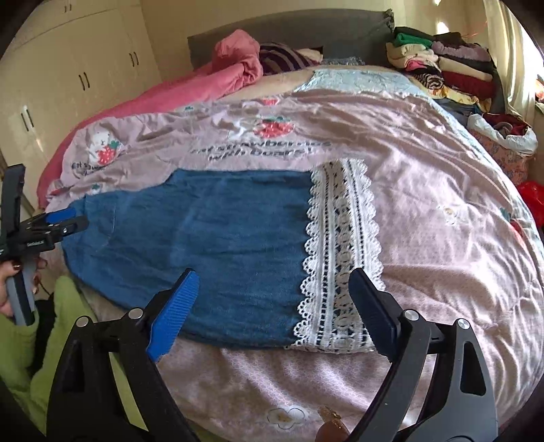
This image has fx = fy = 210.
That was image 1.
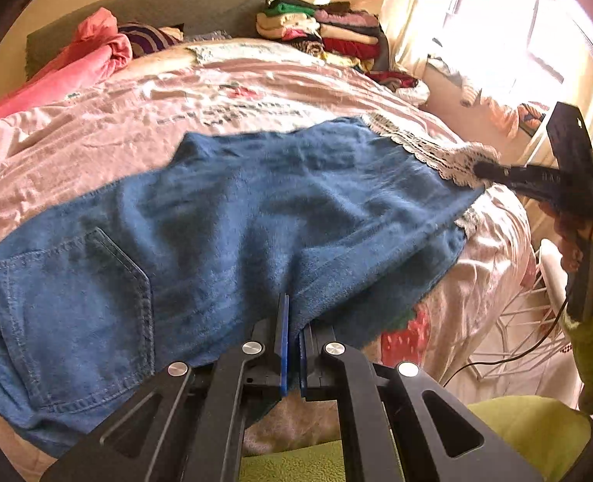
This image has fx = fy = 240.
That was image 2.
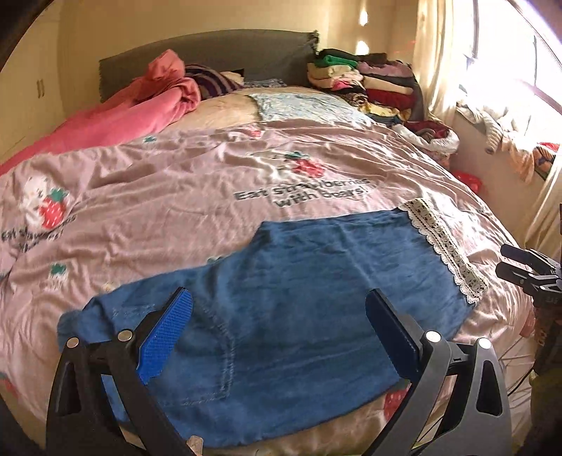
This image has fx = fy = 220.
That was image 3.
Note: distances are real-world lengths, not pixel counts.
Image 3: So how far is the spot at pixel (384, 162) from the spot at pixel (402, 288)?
34.5 cm
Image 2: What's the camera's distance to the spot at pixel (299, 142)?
22.6 cm
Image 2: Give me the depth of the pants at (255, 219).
15.7 cm
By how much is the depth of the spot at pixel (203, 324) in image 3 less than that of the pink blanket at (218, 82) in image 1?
65.6 cm
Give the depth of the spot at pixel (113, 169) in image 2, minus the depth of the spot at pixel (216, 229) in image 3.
-10.4 cm
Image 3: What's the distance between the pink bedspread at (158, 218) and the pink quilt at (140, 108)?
63.3 cm
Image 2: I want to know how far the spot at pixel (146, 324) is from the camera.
10.4 cm
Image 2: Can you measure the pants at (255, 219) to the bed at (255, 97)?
29.2 cm
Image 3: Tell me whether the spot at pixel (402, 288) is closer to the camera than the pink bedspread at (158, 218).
yep
